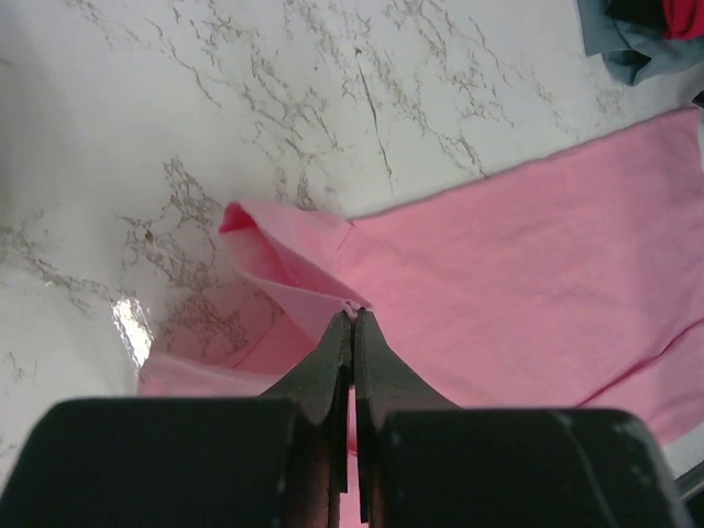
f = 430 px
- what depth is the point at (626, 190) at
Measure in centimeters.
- Depth: 43.2 cm.
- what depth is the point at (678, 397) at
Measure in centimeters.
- Depth: 49.0 cm.
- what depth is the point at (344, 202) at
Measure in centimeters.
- Depth: 33.4 cm.
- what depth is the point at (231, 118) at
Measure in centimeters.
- Depth: 30.1 cm.
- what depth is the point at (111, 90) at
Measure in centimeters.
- Depth: 27.5 cm.
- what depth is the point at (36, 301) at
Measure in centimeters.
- Depth: 27.2 cm.
